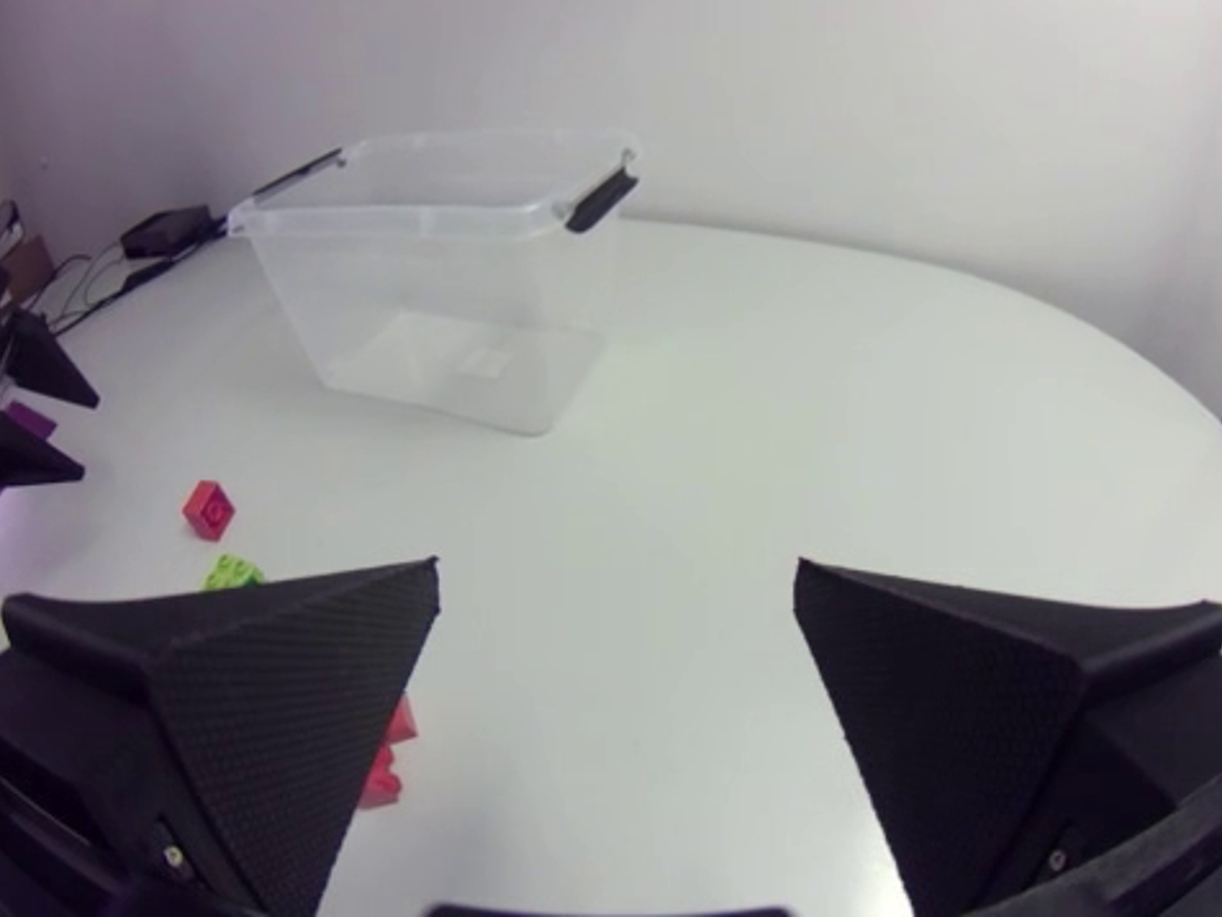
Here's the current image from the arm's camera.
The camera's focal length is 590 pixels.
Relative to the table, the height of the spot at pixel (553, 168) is 148 mm.
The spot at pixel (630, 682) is 0 mm above the table.
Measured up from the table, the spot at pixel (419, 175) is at 142 mm.
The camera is 281 mm above the table.
